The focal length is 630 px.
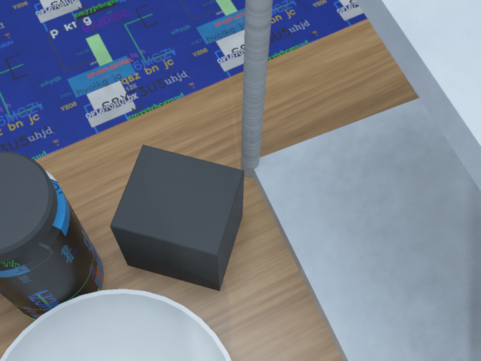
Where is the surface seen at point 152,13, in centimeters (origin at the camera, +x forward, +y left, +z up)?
(138.9, 19.4, 36.5)

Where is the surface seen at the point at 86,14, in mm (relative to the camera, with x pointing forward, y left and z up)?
(1386, 336, 363)

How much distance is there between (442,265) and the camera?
0.484 metres

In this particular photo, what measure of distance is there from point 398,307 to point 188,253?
0.539ft

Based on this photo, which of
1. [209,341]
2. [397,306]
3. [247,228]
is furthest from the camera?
[247,228]

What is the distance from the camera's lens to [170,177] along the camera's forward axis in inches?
17.26

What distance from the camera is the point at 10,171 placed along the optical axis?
0.363m

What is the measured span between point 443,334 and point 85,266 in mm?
260

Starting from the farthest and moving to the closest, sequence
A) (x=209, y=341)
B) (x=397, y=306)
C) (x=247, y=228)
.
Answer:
1. (x=247, y=228)
2. (x=397, y=306)
3. (x=209, y=341)

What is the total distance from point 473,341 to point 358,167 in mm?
159

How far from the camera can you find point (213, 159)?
1.767 ft

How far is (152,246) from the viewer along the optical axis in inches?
17.11

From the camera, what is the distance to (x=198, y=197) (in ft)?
1.417

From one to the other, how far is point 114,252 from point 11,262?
0.484 feet

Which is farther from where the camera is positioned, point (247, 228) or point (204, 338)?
point (247, 228)

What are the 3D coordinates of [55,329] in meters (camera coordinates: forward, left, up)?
(0.439, 0.128, -0.103)

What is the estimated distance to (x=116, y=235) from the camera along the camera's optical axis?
43.5 centimetres

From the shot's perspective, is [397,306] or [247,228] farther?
[247,228]

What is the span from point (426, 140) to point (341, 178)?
0.271ft

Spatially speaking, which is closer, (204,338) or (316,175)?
(204,338)

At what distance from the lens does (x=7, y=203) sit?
0.354 meters

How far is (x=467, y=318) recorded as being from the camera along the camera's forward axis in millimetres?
466

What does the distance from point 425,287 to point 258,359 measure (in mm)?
136
